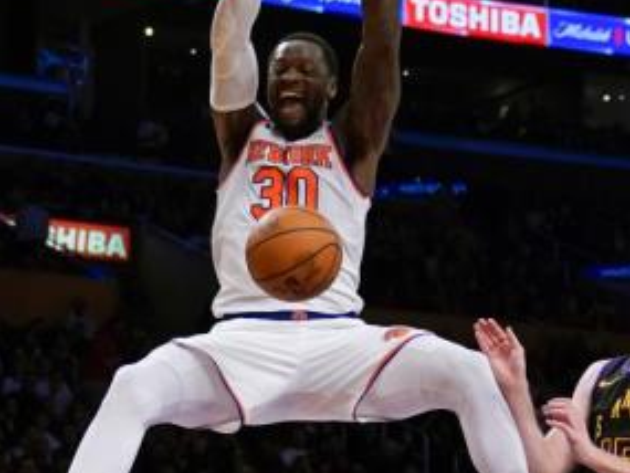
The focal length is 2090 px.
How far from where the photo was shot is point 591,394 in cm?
702

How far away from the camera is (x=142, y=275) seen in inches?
1126

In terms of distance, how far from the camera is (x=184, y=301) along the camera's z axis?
28.4 m

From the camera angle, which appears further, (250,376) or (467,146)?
(467,146)

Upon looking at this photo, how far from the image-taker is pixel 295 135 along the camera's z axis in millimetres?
7165

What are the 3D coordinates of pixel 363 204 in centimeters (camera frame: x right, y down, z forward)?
(17, -11, 720)

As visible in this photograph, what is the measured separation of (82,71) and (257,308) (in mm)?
29030

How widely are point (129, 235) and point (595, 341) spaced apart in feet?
22.1

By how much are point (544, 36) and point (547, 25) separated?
0.20 m

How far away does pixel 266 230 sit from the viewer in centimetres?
663

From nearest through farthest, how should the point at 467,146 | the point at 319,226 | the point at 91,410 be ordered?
the point at 319,226 < the point at 91,410 < the point at 467,146

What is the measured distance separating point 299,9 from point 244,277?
27185 mm

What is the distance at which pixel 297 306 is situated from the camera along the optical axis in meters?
6.94

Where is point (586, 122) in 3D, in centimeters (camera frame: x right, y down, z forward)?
(545, -228, 4192)

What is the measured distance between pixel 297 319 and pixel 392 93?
868mm

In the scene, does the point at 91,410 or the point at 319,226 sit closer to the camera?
the point at 319,226

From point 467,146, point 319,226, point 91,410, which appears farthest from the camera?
point 467,146

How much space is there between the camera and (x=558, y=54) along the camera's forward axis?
39744 mm

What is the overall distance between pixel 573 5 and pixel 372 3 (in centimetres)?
2879

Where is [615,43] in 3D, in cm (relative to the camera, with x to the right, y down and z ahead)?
(501, -322, 3488)

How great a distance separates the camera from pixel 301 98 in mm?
7127

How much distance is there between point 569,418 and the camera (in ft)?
20.7
